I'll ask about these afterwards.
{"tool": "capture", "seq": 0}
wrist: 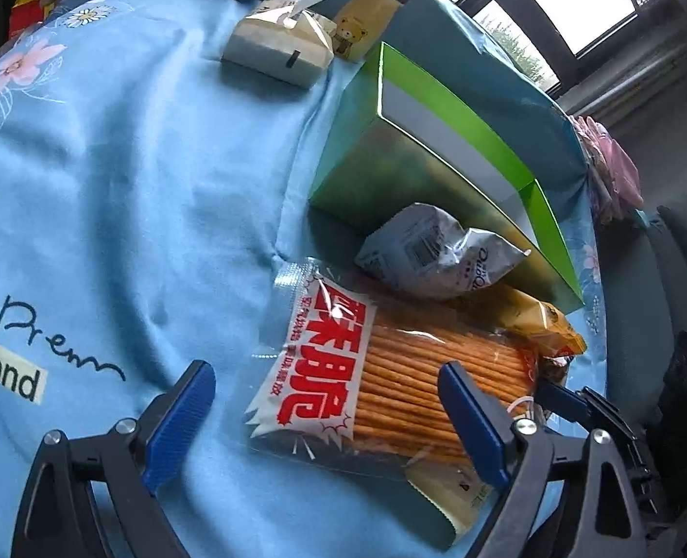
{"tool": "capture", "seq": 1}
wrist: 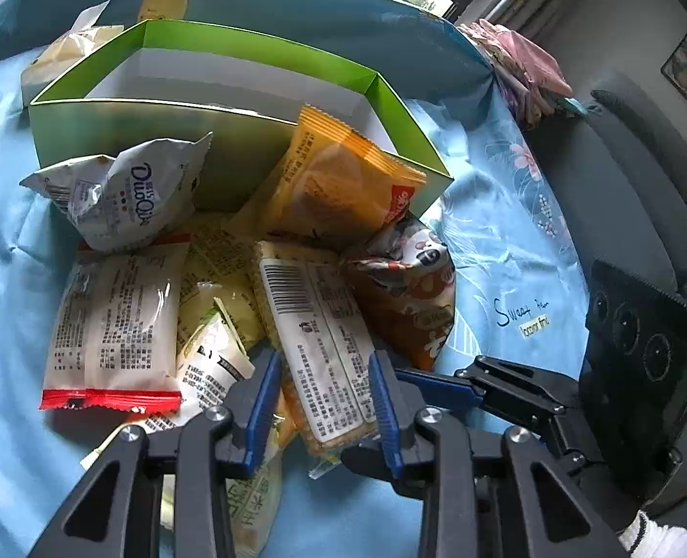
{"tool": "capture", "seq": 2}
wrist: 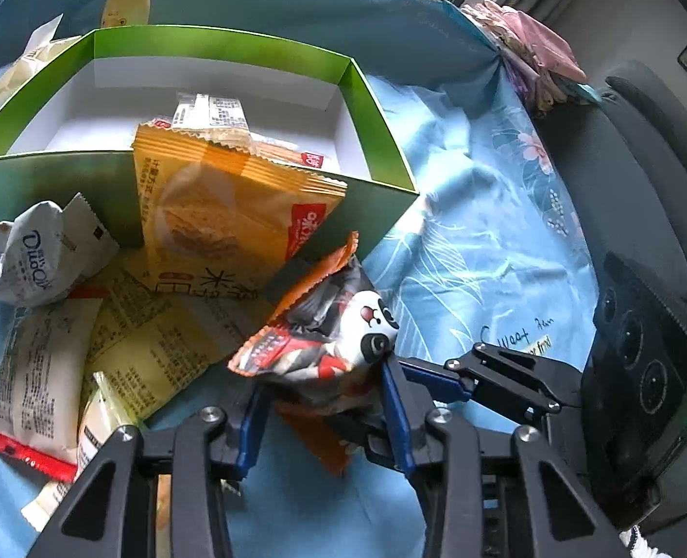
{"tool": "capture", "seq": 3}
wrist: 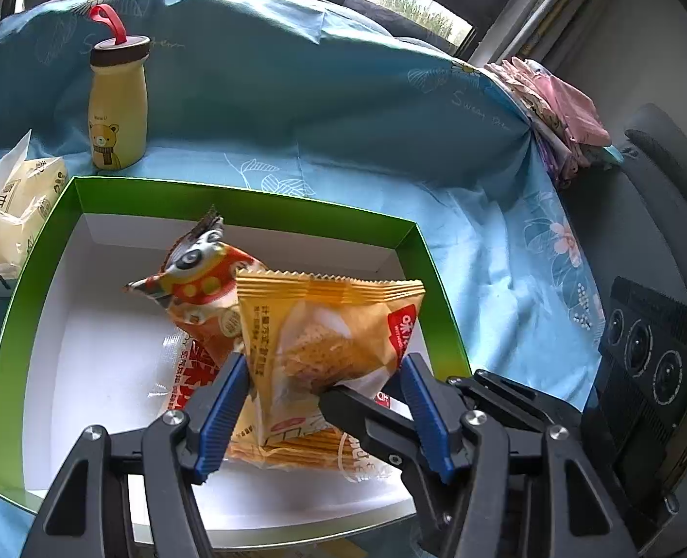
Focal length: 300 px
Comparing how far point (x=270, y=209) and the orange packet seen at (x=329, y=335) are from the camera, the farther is point (x=270, y=209).
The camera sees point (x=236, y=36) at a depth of 267 millimetres.
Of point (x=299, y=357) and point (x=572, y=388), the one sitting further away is point (x=572, y=388).
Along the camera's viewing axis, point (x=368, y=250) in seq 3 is 255 millimetres out.
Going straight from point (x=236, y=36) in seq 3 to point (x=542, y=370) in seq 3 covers 591 millimetres.
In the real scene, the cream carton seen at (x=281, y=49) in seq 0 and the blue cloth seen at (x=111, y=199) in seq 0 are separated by 191 millimetres, point to point.
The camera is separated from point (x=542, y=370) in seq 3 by 321 millimetres.
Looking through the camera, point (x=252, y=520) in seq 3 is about 128 millimetres away.
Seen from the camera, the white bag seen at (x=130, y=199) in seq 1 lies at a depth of 98 millimetres.
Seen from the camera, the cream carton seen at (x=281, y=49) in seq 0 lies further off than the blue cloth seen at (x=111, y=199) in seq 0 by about 91 millimetres.
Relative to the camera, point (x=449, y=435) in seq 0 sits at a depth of 114 millimetres.
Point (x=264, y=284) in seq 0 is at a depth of 138 millimetres.
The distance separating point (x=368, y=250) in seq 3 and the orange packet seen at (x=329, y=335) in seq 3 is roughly 160 millimetres.
